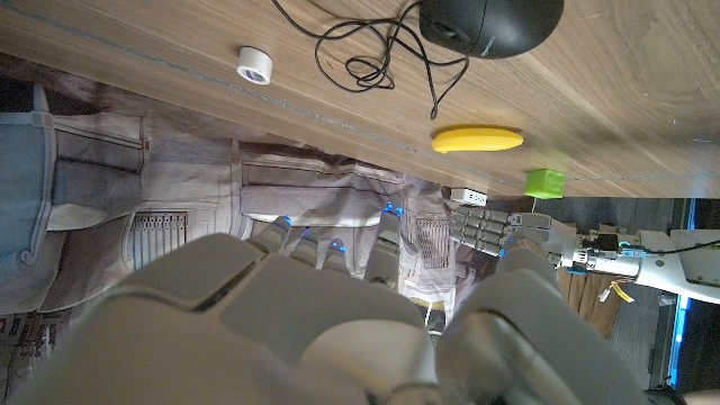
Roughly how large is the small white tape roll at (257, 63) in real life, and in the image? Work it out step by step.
Actual span: about 4.3 cm
Edge pixels: (252, 82), (257, 49)
Span in pixels = sqrt((257 - 252)^2 + (82 - 49)^2) = 33 px
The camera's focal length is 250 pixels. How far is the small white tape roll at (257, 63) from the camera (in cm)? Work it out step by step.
Distance = focal length * actual span / span in pixels = 250 * 4.3 / 33 = 32.6 cm
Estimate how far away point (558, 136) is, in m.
0.414
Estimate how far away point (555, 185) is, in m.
0.596
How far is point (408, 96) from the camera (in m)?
0.371
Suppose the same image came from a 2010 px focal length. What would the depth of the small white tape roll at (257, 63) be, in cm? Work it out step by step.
Distance = focal length * actual span / span in pixels = 2010 * 4.3 / 33 = 261.9 cm
